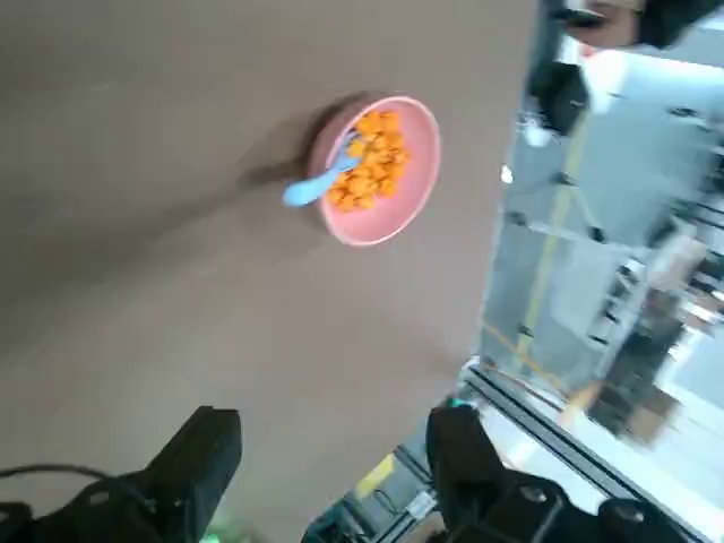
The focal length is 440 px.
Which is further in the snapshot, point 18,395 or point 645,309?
point 645,309

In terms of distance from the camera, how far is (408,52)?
0.41 metres

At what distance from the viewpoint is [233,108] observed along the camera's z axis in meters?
0.32

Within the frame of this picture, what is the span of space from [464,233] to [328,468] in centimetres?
43.6

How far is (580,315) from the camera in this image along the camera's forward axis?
254.6 cm

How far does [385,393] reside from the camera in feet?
2.35

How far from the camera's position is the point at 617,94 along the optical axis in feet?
8.62

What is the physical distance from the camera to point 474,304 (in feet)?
2.60

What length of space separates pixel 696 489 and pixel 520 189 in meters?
3.38

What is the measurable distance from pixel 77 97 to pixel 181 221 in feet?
0.35

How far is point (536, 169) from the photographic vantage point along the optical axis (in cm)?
239.9

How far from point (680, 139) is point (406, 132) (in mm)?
4733

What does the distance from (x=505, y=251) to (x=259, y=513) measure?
7.302 ft

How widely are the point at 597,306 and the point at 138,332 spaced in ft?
8.37

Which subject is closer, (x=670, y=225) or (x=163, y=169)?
(x=163, y=169)

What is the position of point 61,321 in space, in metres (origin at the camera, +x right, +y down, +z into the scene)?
(-0.220, 0.033, 0.314)

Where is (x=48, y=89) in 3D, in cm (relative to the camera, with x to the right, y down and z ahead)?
(-18.1, -10.6, 24.7)

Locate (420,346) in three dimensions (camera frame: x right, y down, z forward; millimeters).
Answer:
(90, 116, 724)

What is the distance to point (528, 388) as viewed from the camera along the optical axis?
3032 millimetres

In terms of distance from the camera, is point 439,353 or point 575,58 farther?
point 575,58

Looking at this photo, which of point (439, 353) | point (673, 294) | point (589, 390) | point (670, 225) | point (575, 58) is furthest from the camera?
point (670, 225)

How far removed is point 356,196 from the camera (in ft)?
1.38

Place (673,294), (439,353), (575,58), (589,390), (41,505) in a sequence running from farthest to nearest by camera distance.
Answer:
(589,390) → (673,294) → (575,58) → (439,353) → (41,505)
